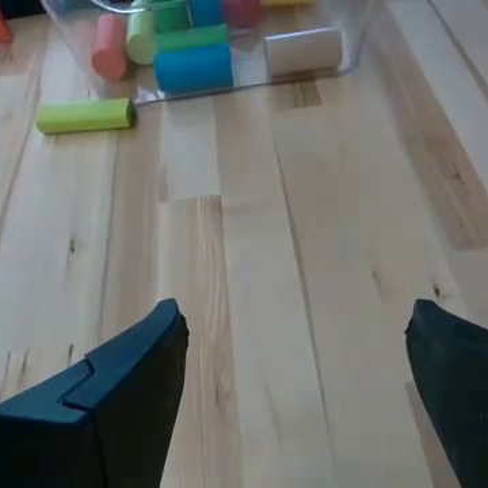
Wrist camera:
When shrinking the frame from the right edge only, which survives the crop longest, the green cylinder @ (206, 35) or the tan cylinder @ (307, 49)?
the green cylinder

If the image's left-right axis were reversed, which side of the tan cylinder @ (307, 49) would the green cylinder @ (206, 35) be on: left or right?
right

